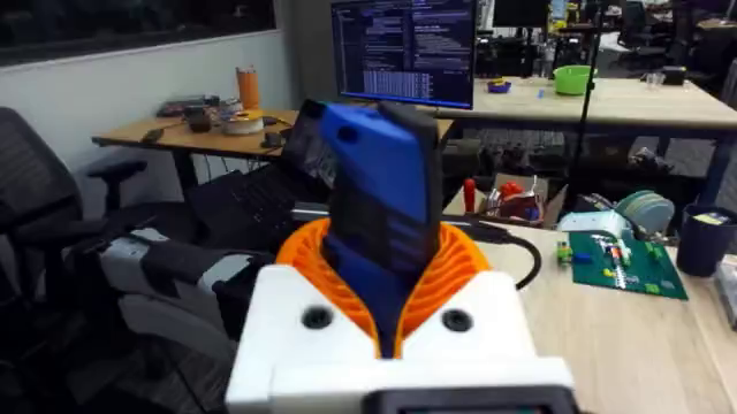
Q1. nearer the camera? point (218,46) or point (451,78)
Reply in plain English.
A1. Point (451,78) is nearer the lens.

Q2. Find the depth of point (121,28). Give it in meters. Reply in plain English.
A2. I'd estimate 2.18 meters.

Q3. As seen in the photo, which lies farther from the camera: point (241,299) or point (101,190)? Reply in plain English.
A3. Looks like point (101,190).

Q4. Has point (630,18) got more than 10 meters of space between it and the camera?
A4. nope

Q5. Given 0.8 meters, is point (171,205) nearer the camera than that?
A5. nope

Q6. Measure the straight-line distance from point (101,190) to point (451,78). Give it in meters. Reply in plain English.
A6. That's roughly 1.83 meters.

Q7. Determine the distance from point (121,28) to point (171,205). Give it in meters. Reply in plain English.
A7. I get 1.03 meters.

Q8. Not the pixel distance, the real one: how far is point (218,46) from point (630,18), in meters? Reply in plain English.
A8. They're about 5.94 meters apart.

